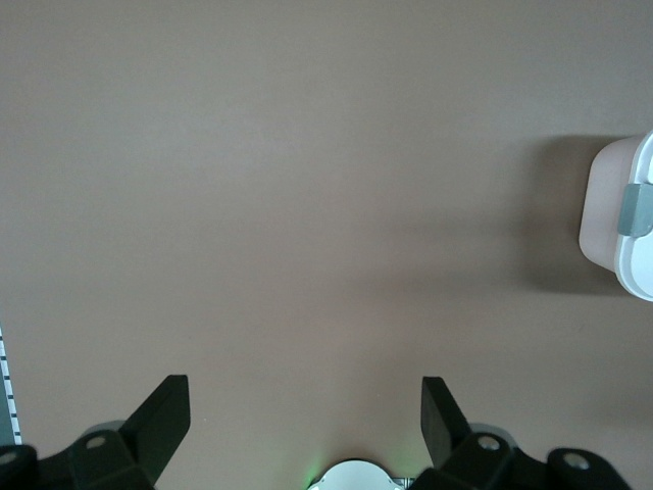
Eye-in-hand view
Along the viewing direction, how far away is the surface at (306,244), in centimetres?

Approximately 66 cm.

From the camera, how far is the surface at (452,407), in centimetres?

Maybe 12 cm.

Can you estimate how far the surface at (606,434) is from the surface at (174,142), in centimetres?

Roughly 90 cm in a straight line.

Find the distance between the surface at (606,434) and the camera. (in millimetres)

The camera is 703 mm from the surface at (606,434).

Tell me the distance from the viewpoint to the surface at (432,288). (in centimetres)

About 66 cm from the camera.

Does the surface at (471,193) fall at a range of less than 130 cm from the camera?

Yes.

